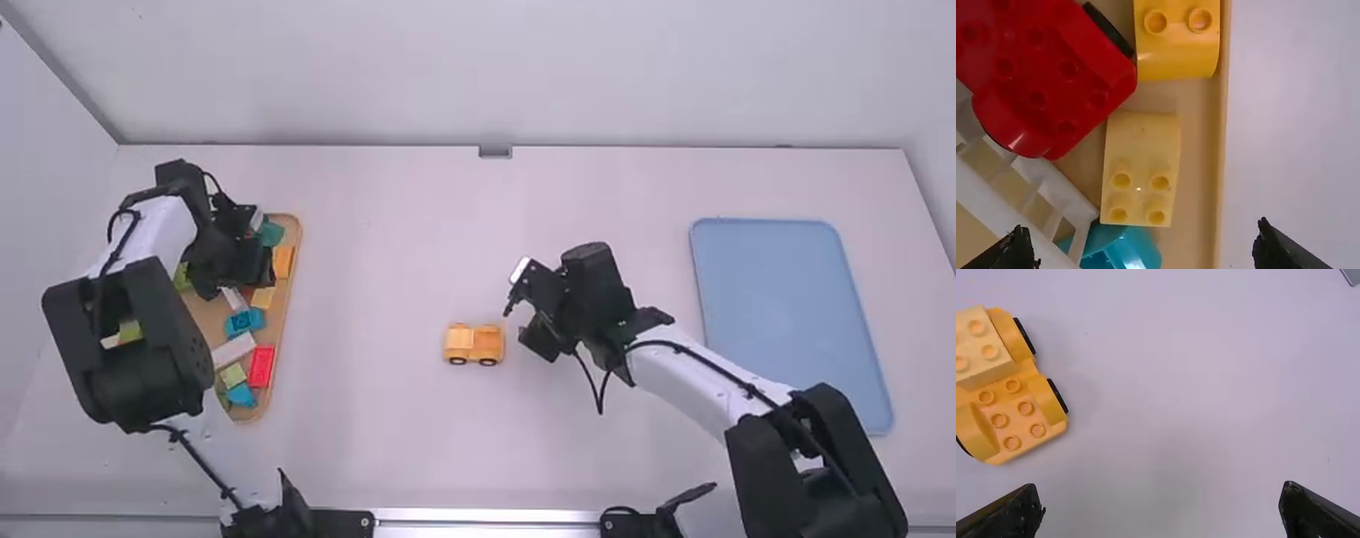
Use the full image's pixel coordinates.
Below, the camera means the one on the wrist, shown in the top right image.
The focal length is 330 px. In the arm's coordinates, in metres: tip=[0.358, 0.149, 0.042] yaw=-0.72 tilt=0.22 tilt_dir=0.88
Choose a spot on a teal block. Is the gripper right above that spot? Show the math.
Teal block: pixel (1137, 258)
Where the gripper would land: (1141, 179)
Gap right in the picture ~ -0.002 m
Gap up in the picture ~ -0.039 m
Picture right, in the arm's axes = (cos(yaw), sin(yaw)) = (cos(-0.72), sin(-0.72)) = (0.752, -0.659)
Picture up, in the arm's axes = (-sin(yaw), cos(yaw)) = (0.659, 0.752)
Move = gap right * picture right + gap up * picture up = -0.002 * (0.752, -0.659) + (-0.039) * (0.659, 0.752) = (-0.027, -0.028) m
New position = tip + move = (0.358, 0.149) + (-0.027, -0.028) = (0.331, 0.121) m
Length of the move = sqrt((-0.027)**2 + (-0.028)**2) = 0.039 m
Lined up (within 0.02 m)? 0.039 >= 0.02, so no
